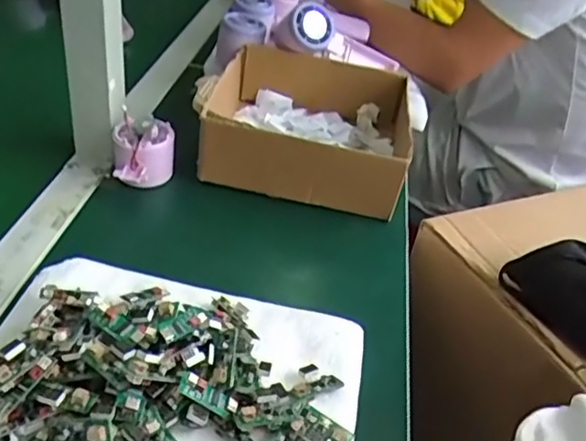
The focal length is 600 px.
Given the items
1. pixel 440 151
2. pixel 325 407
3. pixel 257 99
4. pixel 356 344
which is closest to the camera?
pixel 325 407

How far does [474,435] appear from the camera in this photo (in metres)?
0.708

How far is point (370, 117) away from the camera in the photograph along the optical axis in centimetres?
71.0

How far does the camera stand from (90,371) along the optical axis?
0.363m

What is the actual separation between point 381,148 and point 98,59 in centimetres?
31.8

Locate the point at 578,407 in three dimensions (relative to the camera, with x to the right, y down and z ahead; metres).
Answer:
(0.164, 0.108, 0.348)

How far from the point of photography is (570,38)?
0.816 m

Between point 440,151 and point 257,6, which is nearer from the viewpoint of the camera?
point 257,6

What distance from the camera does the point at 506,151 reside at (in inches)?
38.10

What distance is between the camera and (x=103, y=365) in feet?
1.182

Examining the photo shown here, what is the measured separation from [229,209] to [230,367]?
0.826 ft

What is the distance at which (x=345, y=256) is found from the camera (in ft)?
2.053

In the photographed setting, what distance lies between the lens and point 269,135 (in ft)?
1.786

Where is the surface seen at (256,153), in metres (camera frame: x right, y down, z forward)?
(-0.034, -0.062, 0.561)

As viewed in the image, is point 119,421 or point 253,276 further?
point 253,276

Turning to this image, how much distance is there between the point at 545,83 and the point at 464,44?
6.40 inches

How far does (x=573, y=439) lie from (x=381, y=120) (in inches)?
18.23

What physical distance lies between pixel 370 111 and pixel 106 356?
447 mm

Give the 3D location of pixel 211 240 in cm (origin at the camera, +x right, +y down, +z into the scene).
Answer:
(-8.5, 2.1, 63.1)

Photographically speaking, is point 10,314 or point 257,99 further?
point 257,99

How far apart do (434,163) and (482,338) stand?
1.442 feet

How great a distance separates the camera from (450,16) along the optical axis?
66.40 inches

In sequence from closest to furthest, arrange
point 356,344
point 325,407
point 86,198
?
1. point 325,407
2. point 356,344
3. point 86,198
